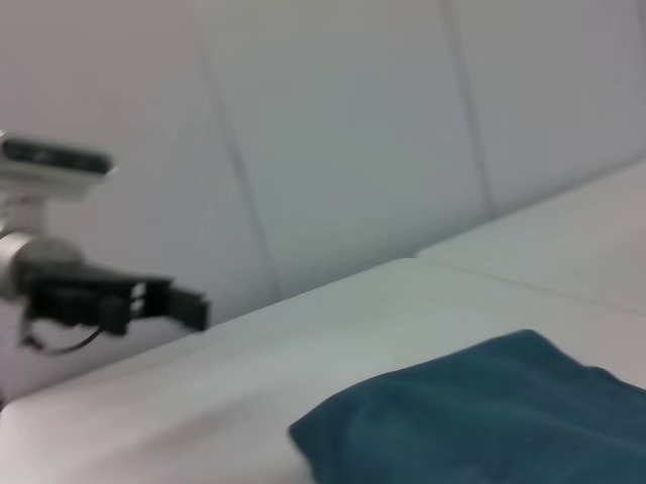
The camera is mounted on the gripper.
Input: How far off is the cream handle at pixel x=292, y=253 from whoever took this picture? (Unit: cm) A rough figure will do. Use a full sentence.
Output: I can't tell, because I don't see any cream handle.
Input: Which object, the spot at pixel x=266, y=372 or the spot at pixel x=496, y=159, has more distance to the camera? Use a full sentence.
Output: For the spot at pixel x=266, y=372 versus the spot at pixel x=496, y=159, the deeper object is the spot at pixel x=496, y=159.
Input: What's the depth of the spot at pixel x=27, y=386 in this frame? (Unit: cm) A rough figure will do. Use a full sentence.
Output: From the look of it, the spot at pixel x=27, y=386 is 76 cm from the camera.
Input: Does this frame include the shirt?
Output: Yep
